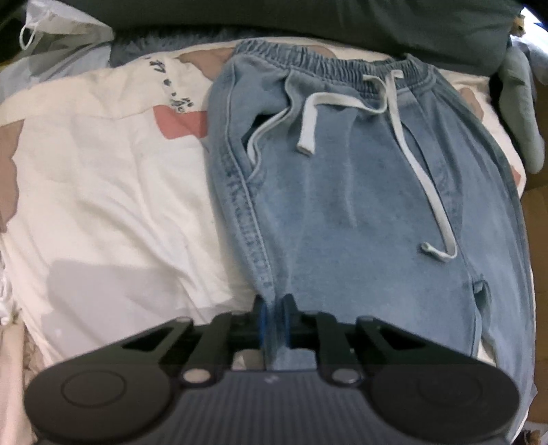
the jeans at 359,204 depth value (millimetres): 208
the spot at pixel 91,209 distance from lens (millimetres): 137
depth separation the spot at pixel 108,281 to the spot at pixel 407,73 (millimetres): 109
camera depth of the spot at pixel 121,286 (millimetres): 141
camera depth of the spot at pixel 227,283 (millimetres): 166
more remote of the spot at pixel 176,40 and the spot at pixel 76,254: spot at pixel 176,40
